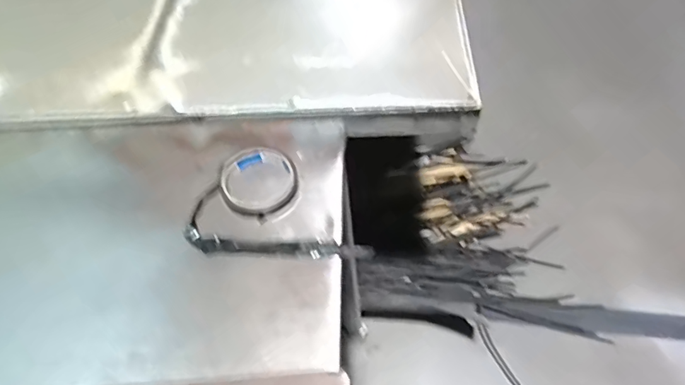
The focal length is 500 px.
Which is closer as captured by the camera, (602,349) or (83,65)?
(83,65)

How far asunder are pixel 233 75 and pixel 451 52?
0.299 m

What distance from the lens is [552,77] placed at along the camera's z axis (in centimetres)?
160.4

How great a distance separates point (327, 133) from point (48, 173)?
0.348 metres

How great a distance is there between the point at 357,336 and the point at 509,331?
1.324ft

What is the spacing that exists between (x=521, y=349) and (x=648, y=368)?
31.4 centimetres

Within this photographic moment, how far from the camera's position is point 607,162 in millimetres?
1500

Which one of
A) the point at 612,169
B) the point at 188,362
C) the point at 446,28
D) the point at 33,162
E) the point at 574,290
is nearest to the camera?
the point at 188,362

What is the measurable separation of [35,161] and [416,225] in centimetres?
96.4

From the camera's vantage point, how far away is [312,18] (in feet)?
2.445

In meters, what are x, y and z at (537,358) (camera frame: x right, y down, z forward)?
(0.487, 0.415, 1.249)

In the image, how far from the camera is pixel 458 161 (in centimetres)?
148.3

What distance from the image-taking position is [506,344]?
1253 millimetres

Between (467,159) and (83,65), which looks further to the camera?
(467,159)

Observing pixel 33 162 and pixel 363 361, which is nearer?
pixel 33 162

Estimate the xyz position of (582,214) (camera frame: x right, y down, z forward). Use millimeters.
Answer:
(747, 68, 1559)

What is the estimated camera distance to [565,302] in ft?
4.370

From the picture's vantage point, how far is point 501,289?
1340 millimetres

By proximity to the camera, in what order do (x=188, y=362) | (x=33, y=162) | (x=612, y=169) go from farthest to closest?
(x=612, y=169) → (x=33, y=162) → (x=188, y=362)

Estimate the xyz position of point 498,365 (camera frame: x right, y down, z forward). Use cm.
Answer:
(39.3, 43.4, 126.0)

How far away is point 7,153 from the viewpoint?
0.629 m

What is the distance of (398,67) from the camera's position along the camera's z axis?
2.234 feet

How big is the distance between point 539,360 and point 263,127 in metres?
0.987
